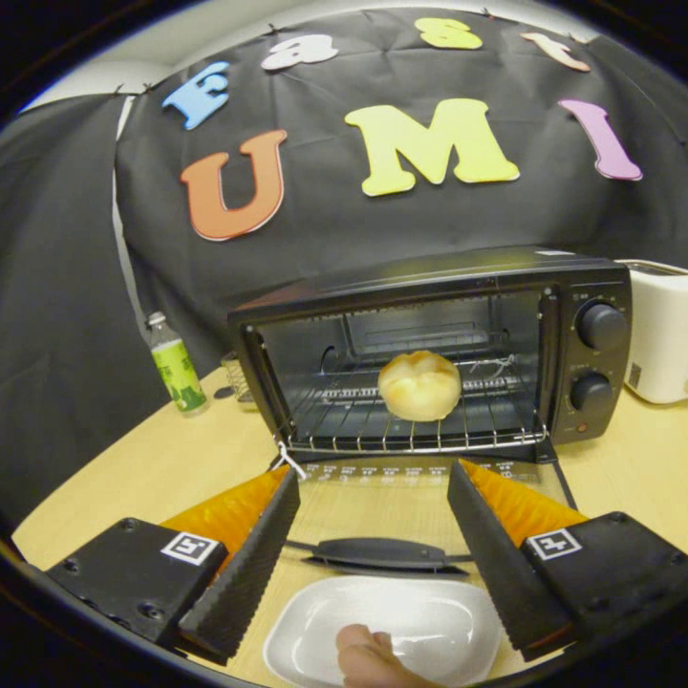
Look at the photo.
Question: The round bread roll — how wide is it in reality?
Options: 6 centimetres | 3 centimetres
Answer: 6 centimetres

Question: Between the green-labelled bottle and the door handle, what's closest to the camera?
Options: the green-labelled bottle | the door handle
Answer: the door handle

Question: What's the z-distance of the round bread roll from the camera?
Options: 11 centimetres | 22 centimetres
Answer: 22 centimetres

